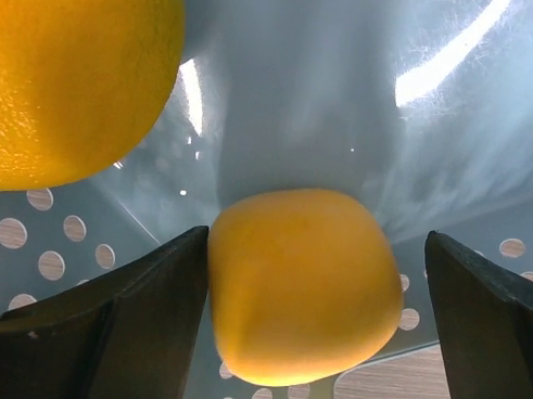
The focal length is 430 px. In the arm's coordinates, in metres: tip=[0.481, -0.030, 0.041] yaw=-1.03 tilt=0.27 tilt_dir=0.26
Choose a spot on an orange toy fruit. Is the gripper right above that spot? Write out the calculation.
Orange toy fruit: pixel (307, 295)
Where the gripper would land: (317, 236)
Error right in the picture ~ -0.006 m
Error up in the picture ~ 0.008 m, after correcting for the viewing angle (in raw pixels, the point is below the landing spot)
Picture right, in the arm's axes = (cos(yaw), sin(yaw)) = (cos(-1.03), sin(-1.03)) = (0.515, -0.857)
Picture up, in the arm's axes = (-sin(yaw), cos(yaw)) = (0.857, 0.515)
Move = error right * picture right + error up * picture up = -0.006 * (0.515, -0.857) + 0.008 * (0.857, 0.515) = (0.004, 0.009) m
Target = tip + move = (0.481, -0.030) + (0.004, 0.009) = (0.485, -0.021) m
Distance to move = sqrt(0.004**2 + 0.009**2) = 0.010 m
Lined up (within 0.02 m)? 0.010 < 0.02, so yes
